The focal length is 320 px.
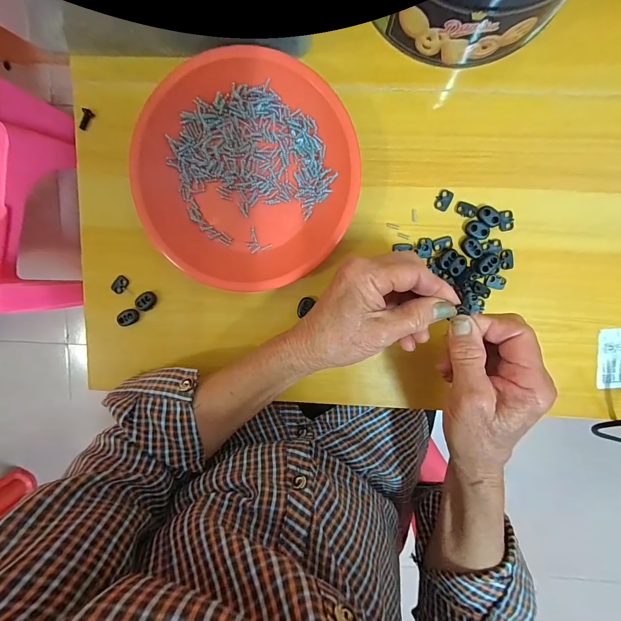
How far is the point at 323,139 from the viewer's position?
27.9 cm

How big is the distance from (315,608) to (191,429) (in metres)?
0.16

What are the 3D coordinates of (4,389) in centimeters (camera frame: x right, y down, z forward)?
(-113.5, 29.3, 117.3)

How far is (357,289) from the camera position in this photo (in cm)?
22.0

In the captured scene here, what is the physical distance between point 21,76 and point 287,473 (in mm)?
710

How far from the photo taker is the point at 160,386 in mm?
278

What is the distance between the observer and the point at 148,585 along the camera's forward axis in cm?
15.5

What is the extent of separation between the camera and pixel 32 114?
52.4cm

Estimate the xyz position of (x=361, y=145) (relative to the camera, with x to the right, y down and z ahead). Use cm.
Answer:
(4.6, -14.9, 28.6)

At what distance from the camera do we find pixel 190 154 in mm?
288

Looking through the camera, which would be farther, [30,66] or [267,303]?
[30,66]

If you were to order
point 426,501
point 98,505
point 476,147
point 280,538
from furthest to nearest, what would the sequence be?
1. point 426,501
2. point 476,147
3. point 280,538
4. point 98,505

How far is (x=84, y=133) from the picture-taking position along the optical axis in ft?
0.96

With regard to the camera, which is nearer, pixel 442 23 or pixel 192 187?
pixel 442 23

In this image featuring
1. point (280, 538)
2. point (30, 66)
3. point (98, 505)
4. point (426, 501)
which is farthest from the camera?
point (30, 66)

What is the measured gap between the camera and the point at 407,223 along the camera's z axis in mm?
296

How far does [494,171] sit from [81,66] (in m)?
0.38

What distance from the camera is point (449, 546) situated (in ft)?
0.92

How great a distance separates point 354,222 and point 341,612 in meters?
0.27

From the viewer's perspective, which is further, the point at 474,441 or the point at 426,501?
the point at 426,501

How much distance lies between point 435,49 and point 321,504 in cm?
38.9

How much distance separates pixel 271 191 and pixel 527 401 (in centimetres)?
26.1

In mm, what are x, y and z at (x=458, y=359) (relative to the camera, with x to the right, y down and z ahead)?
(107, 36, 229)
